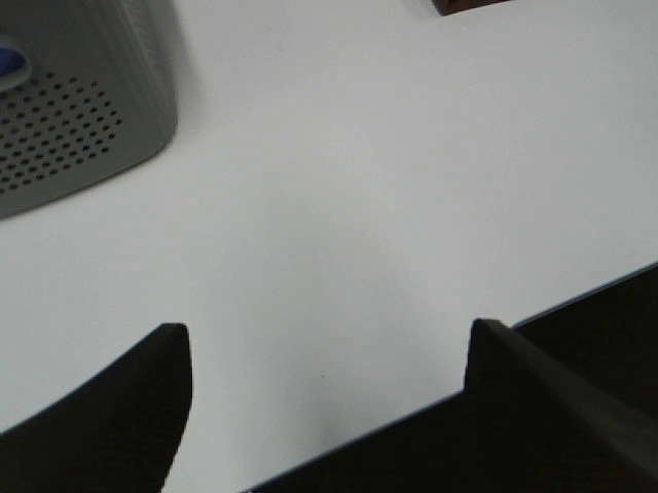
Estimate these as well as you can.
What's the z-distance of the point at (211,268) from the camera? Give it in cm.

38.8 cm

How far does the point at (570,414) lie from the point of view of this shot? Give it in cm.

7.8 cm

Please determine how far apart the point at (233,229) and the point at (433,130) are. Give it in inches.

7.4 in

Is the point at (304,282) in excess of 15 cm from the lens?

yes

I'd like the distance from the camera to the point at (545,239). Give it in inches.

14.9 in

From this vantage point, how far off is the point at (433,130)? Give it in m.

0.433 m

